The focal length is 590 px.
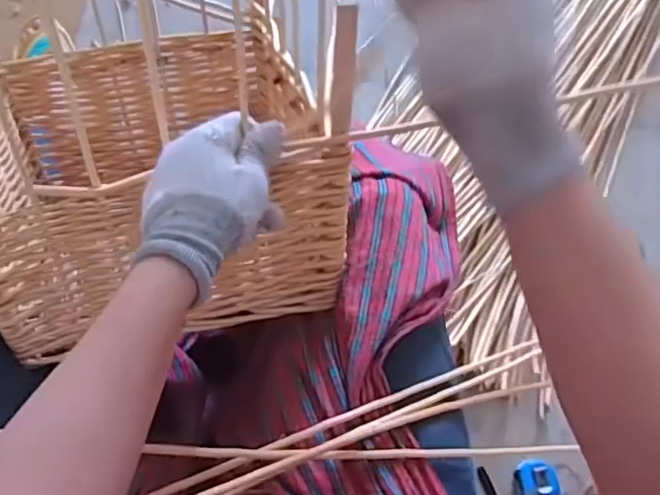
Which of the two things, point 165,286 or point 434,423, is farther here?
point 434,423

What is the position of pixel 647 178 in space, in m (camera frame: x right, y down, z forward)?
(0.472, -0.103, 1.037)

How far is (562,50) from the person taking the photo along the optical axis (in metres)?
1.06

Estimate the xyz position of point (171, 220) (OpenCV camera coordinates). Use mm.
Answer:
(-101, -17, 358)

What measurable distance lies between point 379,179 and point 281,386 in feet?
0.71

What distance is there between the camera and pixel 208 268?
352 mm

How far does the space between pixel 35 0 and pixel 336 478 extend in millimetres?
900

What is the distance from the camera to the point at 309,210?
1.631 ft

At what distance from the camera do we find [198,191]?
0.37m

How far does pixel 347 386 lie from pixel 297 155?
194 mm

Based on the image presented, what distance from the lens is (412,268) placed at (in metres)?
0.53

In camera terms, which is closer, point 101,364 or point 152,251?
point 101,364

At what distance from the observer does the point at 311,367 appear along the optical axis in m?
0.52

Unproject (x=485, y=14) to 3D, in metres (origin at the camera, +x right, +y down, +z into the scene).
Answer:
(0.075, -0.119, 0.329)

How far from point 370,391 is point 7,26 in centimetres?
84.8

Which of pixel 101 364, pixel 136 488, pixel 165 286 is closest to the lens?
pixel 101 364

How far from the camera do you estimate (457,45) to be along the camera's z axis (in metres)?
0.33

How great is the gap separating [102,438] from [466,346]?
25.27 inches

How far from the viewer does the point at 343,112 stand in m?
0.44

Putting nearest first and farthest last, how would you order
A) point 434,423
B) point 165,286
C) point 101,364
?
1. point 101,364
2. point 165,286
3. point 434,423

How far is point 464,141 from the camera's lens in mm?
336
